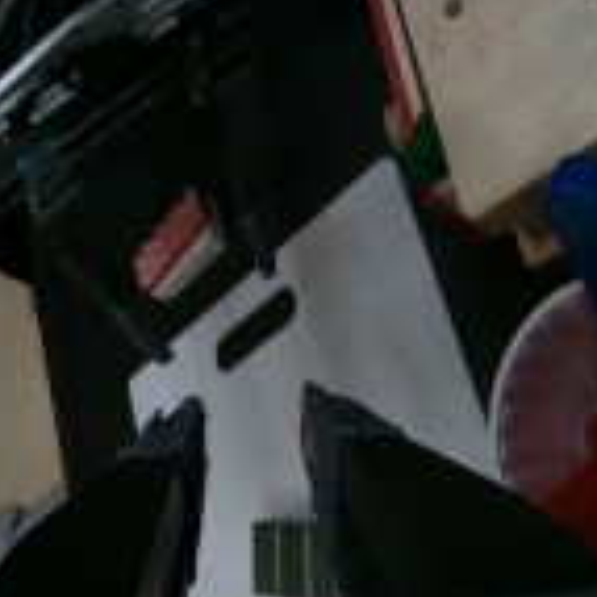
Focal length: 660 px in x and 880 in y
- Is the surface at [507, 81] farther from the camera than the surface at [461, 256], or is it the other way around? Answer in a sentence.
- Comparing the surface at [461, 256] and the surface at [507, 81], the more distant object is the surface at [461, 256].
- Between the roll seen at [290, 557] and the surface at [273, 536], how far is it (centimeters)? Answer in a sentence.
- The Euclidean distance from the surface at [273, 536] to the roll seen at [290, 557] measures 1.8 centimetres.
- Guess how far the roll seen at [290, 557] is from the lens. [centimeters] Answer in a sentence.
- The roll seen at [290, 557] has a depth from the camera of 42.8 centimetres.
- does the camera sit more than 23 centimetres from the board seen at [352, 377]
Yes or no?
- yes
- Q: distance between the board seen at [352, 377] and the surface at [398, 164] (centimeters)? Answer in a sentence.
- The direct distance between the board seen at [352, 377] and the surface at [398, 164] works out to 11.2 centimetres.
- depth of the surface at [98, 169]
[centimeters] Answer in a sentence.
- The picture puts the surface at [98, 169] at a depth of 64.1 centimetres.
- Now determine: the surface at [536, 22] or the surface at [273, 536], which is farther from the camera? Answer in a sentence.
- Ranking the surface at [536, 22] and the surface at [273, 536] by depth, the farther comes out as the surface at [273, 536].
